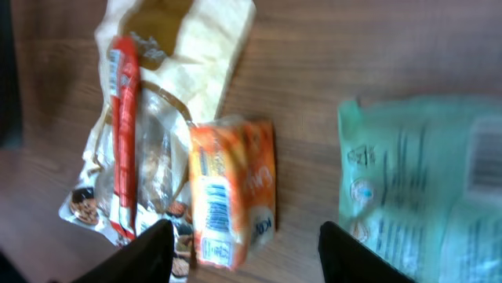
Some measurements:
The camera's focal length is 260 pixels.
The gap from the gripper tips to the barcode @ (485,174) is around nine centimetres.
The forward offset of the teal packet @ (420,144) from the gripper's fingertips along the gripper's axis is two centimetres.
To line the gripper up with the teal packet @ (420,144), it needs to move seven centimetres right.
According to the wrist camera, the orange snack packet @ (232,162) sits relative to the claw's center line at one centimetre up.
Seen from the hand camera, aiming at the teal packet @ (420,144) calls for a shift up.
